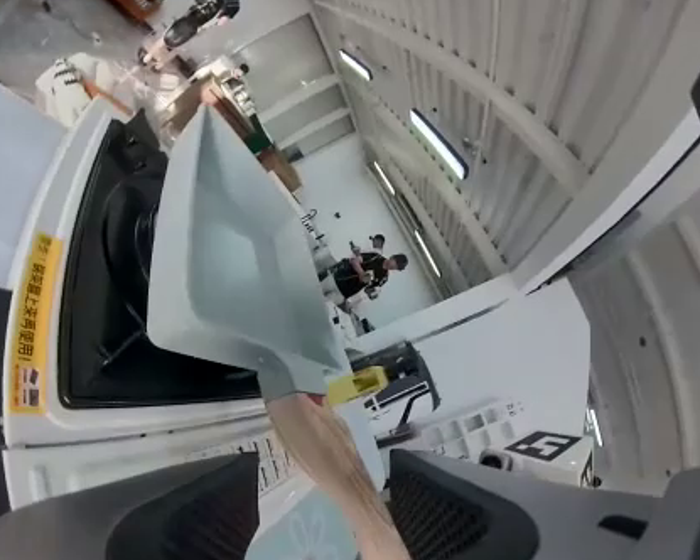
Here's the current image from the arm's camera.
(1) Between the spot at pixel <457, 400> and the spot at pixel <559, 378>, what's the distance?
(A) 0.65 m (B) 1.00 m (C) 0.41 m (D) 1.56 m
Solution: (D)
(2) How far from the camera would you say the spot at pixel <559, 378> is?
(A) 12.51 m (B) 6.05 m (C) 1.42 m (D) 2.93 m
Solution: (D)
(3) Which one is deeper in the image, the spot at pixel <314, 184> or the spot at pixel <353, 420>?
(A) the spot at pixel <314, 184> (B) the spot at pixel <353, 420>
Solution: (A)
(4) Which is closer to where the photo was taken from, the spot at pixel <344, 218> or the spot at pixel <457, 400>?
(A) the spot at pixel <344, 218> (B) the spot at pixel <457, 400>
Solution: (B)
